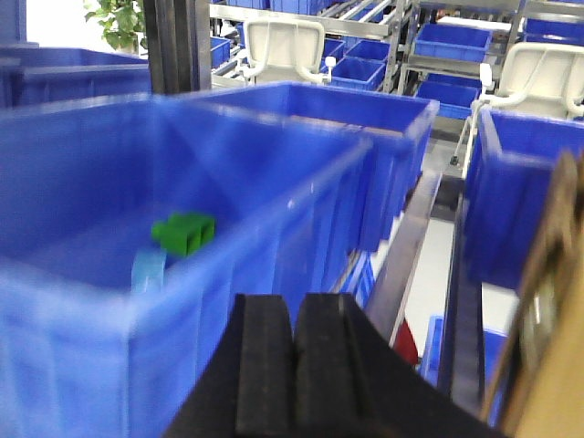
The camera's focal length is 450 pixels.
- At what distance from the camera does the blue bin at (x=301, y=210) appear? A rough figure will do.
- Roughly 33 cm.
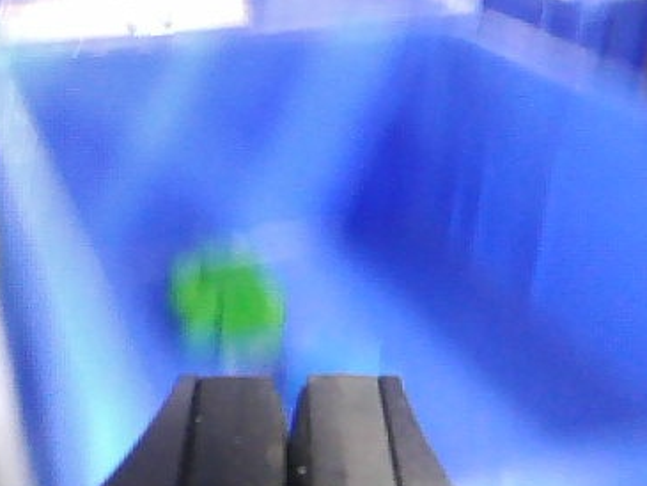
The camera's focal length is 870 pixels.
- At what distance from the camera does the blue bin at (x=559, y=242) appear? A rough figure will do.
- Roughly 53 cm.
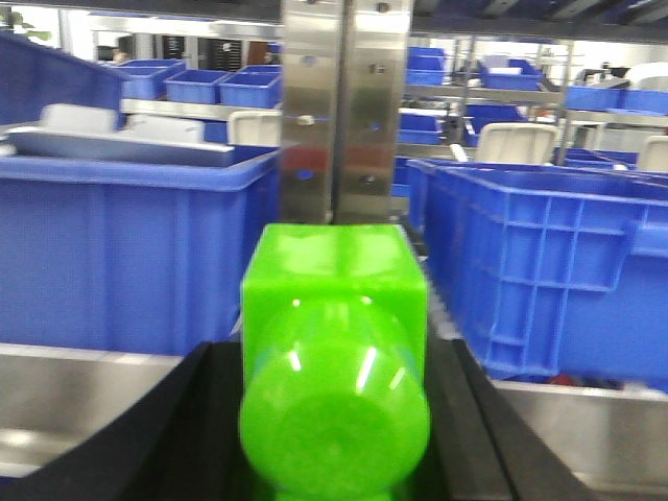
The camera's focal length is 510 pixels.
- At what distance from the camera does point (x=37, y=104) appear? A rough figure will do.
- Roughly 78 cm.
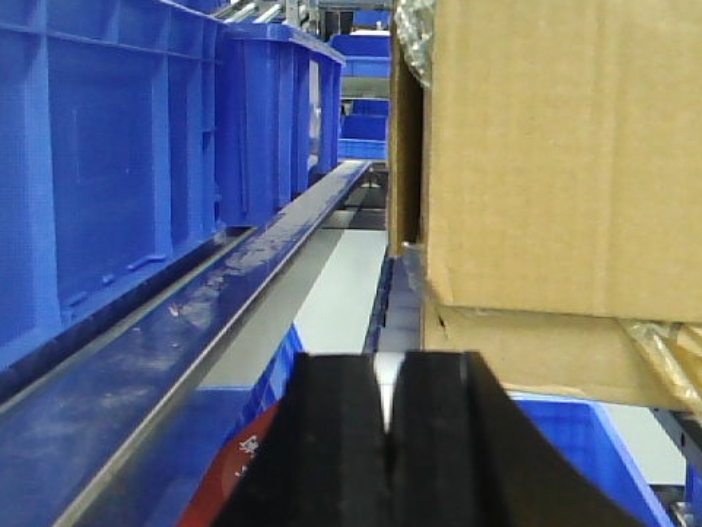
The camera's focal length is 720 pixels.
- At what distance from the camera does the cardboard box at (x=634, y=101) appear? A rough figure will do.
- Roughly 25 cm.
